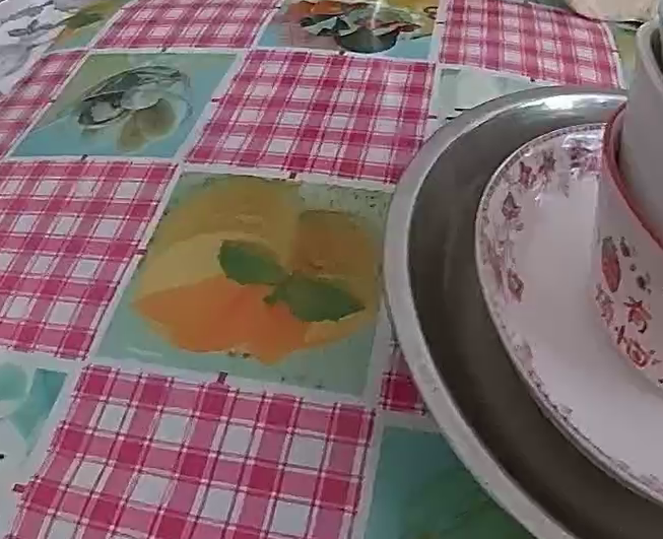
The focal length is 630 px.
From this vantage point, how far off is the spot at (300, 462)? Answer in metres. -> 0.21 m
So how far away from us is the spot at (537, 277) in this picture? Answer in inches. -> 9 in
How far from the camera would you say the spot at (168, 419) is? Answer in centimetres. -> 23 cm
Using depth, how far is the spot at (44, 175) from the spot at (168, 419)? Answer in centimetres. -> 18 cm
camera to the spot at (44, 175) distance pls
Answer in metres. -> 0.33 m
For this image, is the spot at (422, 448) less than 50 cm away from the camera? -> yes
